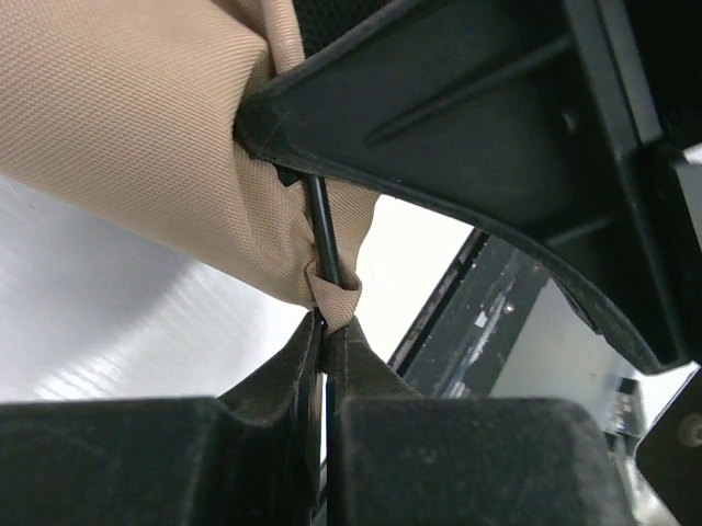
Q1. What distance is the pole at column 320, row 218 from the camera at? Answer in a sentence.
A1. The pole at column 320, row 218 has a depth from the camera of 13.0 cm.

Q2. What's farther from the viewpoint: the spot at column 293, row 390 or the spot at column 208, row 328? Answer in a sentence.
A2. In this photo, of the spot at column 293, row 390 and the spot at column 208, row 328, the more distant one is the spot at column 208, row 328.

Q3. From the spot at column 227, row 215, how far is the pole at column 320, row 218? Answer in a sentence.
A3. The straight-line distance between the spot at column 227, row 215 and the pole at column 320, row 218 is 3.3 cm.

